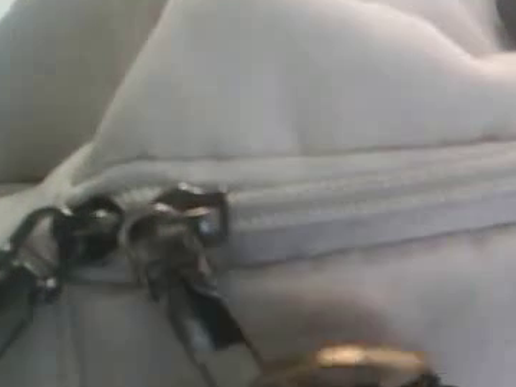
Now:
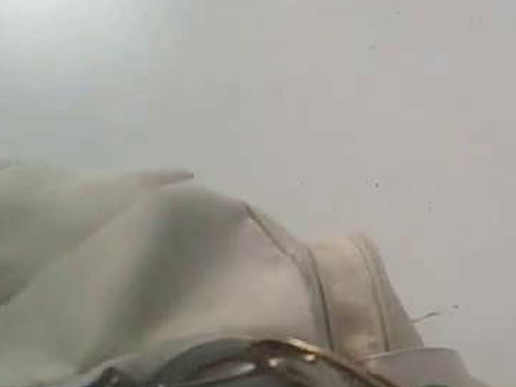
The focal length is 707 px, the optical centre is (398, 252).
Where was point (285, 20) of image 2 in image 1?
out of view
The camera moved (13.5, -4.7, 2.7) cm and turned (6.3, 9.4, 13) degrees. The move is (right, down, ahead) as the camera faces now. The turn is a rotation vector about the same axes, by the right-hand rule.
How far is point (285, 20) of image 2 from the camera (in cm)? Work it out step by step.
Match in image 1: out of view, so can't triangulate
Depth ≈ 49.0 cm
